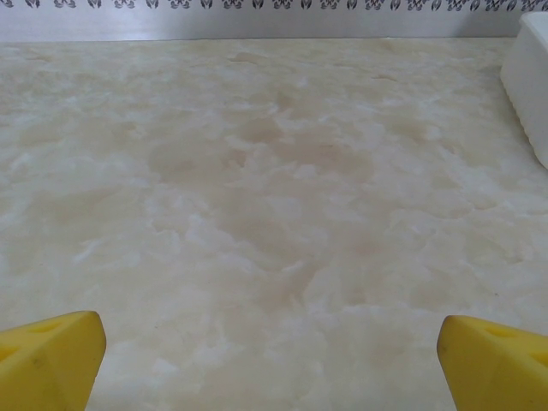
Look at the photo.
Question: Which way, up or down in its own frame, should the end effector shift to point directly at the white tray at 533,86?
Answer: up

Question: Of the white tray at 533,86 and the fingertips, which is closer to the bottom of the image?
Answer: the fingertips

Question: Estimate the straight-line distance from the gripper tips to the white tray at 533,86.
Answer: 0.345 m

